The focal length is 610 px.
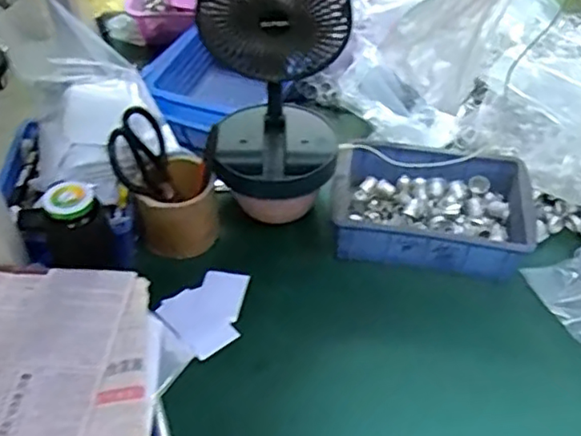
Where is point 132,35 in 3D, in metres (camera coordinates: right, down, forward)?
(-0.323, -0.372, 1.256)

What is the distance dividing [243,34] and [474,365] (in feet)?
1.475

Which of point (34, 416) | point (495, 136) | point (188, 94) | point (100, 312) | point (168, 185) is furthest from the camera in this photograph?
point (188, 94)

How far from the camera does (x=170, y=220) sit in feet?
2.495

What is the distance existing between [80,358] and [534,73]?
2.119 ft

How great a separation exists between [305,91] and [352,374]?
0.530m

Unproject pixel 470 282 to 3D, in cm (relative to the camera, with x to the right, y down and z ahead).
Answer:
(22.6, 8.1, 77.1)

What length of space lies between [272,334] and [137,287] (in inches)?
6.84

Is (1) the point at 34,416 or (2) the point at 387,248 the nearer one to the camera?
(1) the point at 34,416

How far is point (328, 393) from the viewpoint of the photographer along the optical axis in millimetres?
676

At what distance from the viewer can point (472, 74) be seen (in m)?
0.471

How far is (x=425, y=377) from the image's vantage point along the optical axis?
695mm

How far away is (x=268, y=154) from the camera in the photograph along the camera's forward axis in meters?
0.797

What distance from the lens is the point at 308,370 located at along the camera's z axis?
68.9cm

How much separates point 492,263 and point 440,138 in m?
0.226

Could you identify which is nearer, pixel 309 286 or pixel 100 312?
pixel 100 312

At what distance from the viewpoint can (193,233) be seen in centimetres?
78.8

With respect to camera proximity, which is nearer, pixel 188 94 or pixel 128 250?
pixel 128 250

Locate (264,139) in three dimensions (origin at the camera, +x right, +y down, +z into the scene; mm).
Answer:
(-34, -104, 809)

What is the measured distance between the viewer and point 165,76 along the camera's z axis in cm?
96.3

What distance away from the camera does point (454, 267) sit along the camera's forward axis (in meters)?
0.758

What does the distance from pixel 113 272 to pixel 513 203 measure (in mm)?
518

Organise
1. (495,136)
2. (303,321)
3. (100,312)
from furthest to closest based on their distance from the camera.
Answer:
(495,136) → (303,321) → (100,312)
